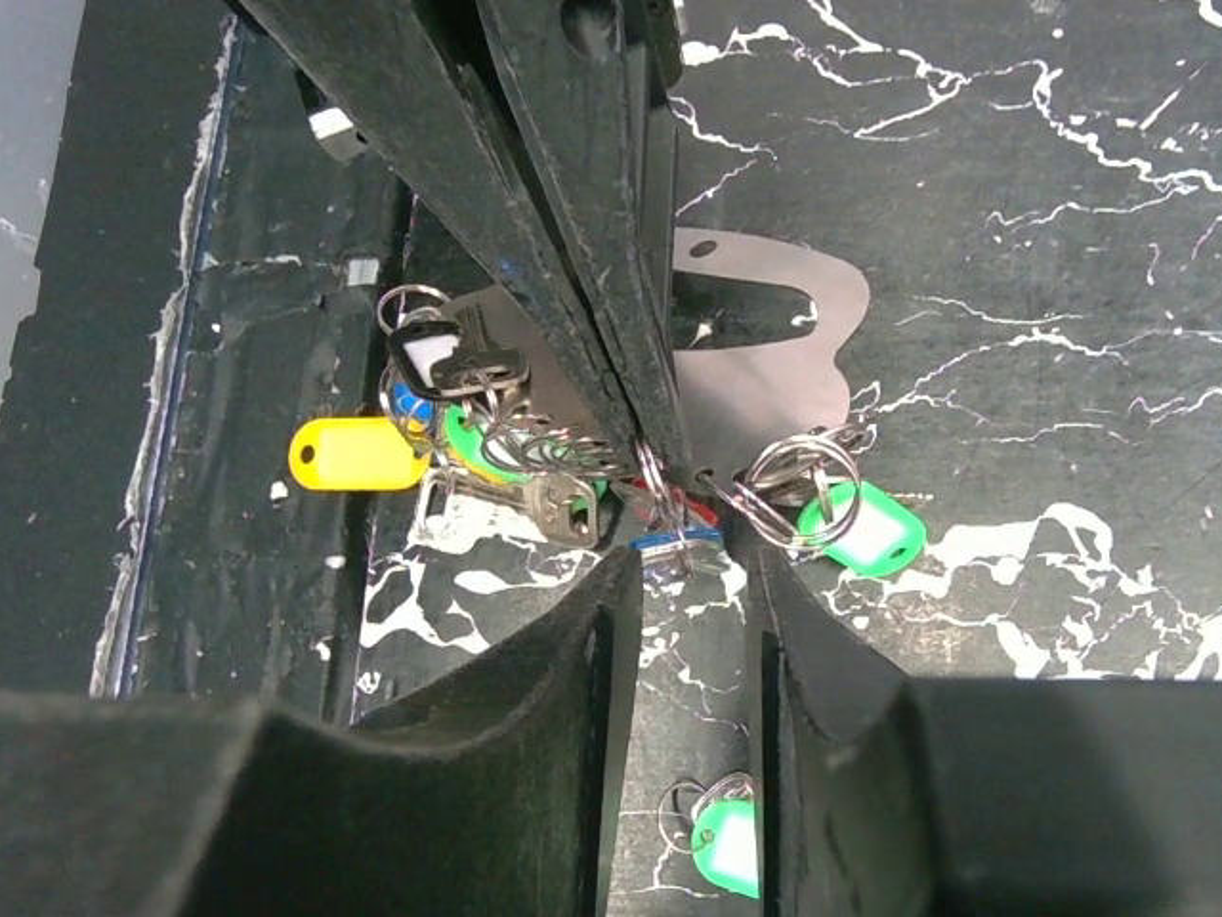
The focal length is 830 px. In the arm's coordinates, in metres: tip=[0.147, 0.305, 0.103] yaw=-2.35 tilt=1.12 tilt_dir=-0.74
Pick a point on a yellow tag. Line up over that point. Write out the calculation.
Yellow tag: pixel (352, 453)
Spot straight below the gripper: (724, 606)
Gap right in the picture: about -0.107 m
Gap up in the picture: about 0.045 m
Picture right, in the arm's axes = (cos(yaw), sin(yaw)) = (cos(-2.35), sin(-2.35)) = (-0.703, -0.711)
Picture up, in the arm's axes = (-sin(yaw), cos(yaw)) = (0.711, -0.703)
Move = gap right * picture right + gap up * picture up = -0.107 * (-0.703, -0.711) + 0.045 * (0.711, -0.703) = (0.107, 0.044) m
Goal = tip + move = (0.147, 0.305) + (0.107, 0.044) = (0.254, 0.349) m
Length of the move = sqrt(0.107^2 + 0.044^2) = 0.116 m
Lined up before the move (within 0.02 m)? 0.116 >= 0.02, so no
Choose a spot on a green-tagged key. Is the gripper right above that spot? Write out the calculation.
Green-tagged key: pixel (881, 545)
Spot straight below the gripper: (724, 606)
Gap right in the picture: about 0.043 m
Gap up in the picture: about 0.013 m
Picture right, in the arm's axes = (cos(yaw), sin(yaw)) = (cos(-2.35), sin(-2.35)) = (-0.703, -0.711)
Picture up, in the arm's axes = (-sin(yaw), cos(yaw)) = (0.711, -0.703)
Move = gap right * picture right + gap up * picture up = 0.043 * (-0.703, -0.711) + 0.013 * (0.711, -0.703) = (-0.021, -0.040) m
Goal = tip + move = (0.147, 0.305) + (-0.021, -0.040) = (0.126, 0.265) m
Length of the move = sqrt((-0.021)^2 + (-0.040)^2) = 0.045 m
Lined up (within 0.02 m)? 0.045 >= 0.02, so no
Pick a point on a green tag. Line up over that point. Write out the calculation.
Green tag: pixel (722, 831)
Spot straight below the gripper: (724, 606)
Gap right in the picture: about 0.000 m
Gap up in the picture: about -0.059 m
Picture right, in the arm's axes = (cos(yaw), sin(yaw)) = (cos(-2.35), sin(-2.35)) = (-0.703, -0.711)
Picture up, in the arm's axes = (-sin(yaw), cos(yaw)) = (0.711, -0.703)
Move = gap right * picture right + gap up * picture up = 0.000 * (-0.703, -0.711) + (-0.059) * (0.711, -0.703) = (-0.042, 0.041) m
Goal = tip + move = (0.147, 0.305) + (-0.042, 0.041) = (0.105, 0.346) m
Length of the move = sqrt((-0.042)^2 + 0.041^2) = 0.059 m
Lined up before the move (within 0.02 m)? 0.059 >= 0.02, so no
